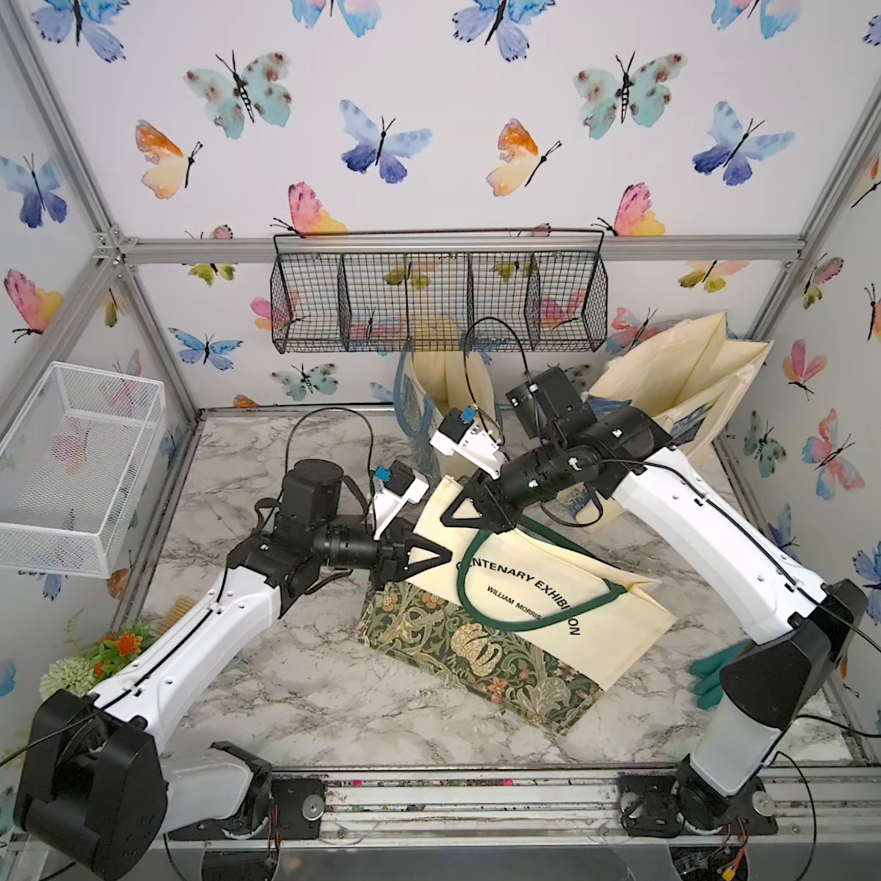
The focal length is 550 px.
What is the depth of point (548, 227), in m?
0.960
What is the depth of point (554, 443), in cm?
60.9
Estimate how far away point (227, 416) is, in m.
1.258
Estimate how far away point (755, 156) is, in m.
0.866
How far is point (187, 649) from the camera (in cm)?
47.8
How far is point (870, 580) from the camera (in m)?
0.838
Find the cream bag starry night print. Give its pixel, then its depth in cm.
(695, 363), 107.2 cm
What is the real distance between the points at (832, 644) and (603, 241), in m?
0.713
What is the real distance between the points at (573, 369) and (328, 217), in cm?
59.2
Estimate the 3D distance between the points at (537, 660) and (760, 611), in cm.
35.7
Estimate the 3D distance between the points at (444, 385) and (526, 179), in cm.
42.5
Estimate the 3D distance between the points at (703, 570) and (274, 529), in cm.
44.2
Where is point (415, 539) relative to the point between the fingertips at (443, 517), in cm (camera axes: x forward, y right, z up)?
-3.4, -3.5, -2.4
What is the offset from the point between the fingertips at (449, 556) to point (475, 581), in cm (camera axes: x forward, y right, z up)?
1.9, 3.5, -3.7
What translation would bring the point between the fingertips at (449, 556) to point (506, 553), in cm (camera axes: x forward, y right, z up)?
-2.7, 7.0, 0.7
